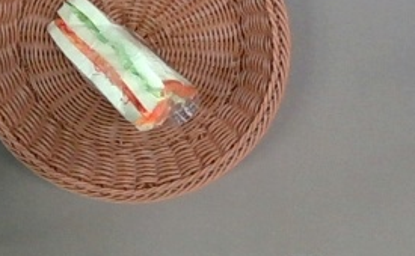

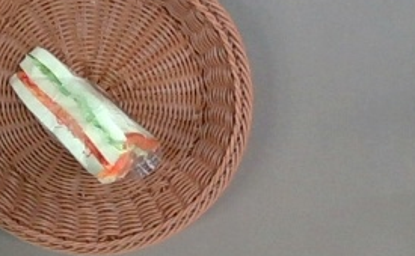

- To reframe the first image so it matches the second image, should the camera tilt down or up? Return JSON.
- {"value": "up"}
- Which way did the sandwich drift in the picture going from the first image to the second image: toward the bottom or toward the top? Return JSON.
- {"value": "toward the bottom"}
